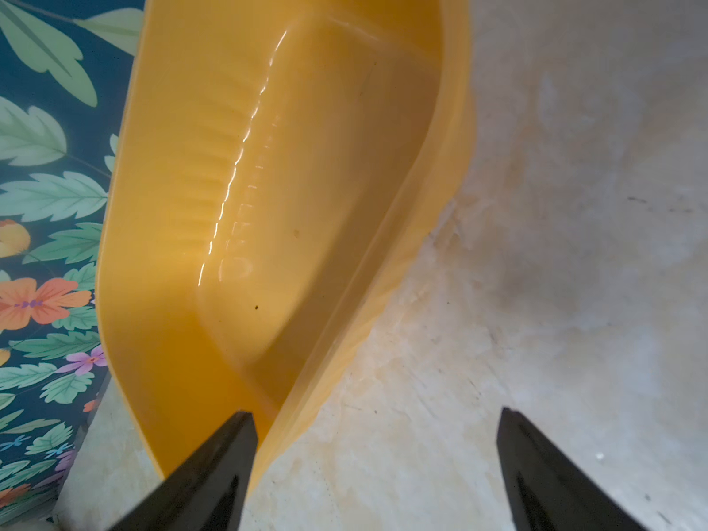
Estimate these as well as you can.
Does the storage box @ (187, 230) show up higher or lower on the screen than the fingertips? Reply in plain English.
The storage box @ (187, 230) is higher in the picture.

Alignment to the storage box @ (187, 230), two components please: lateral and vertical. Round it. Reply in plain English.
You point straight at the storage box @ (187, 230) after moving 13 centimeters to the left and 1 centimeter up.

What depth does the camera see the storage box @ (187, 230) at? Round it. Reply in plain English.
Seen from the camera, the storage box @ (187, 230) lies at a depth of 21 centimeters.

